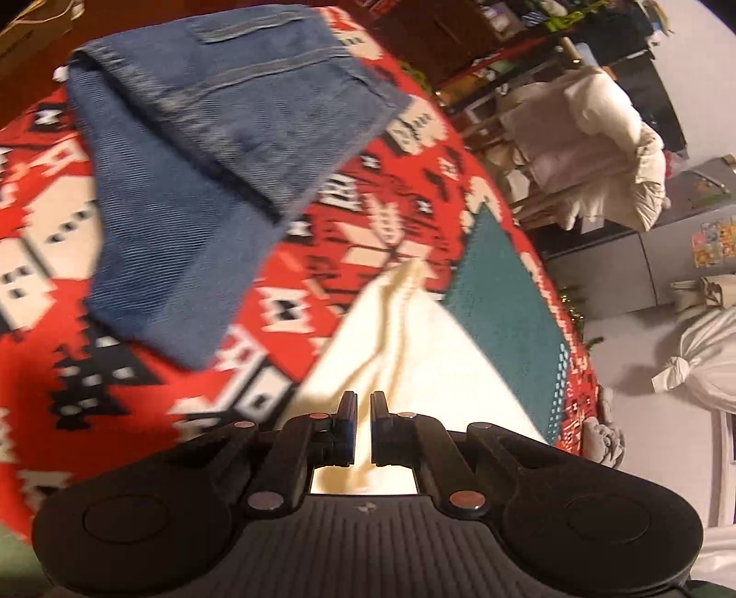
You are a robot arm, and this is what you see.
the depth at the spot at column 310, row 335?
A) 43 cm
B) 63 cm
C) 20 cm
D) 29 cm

C

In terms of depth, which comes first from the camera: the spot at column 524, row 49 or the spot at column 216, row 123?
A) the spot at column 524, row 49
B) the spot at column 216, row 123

B

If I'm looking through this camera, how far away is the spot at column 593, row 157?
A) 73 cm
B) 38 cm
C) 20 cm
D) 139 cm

A

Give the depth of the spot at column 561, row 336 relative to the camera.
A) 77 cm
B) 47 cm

B

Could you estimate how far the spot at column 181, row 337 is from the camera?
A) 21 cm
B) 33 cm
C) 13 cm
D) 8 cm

C

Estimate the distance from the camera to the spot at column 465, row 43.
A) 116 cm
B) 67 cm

A

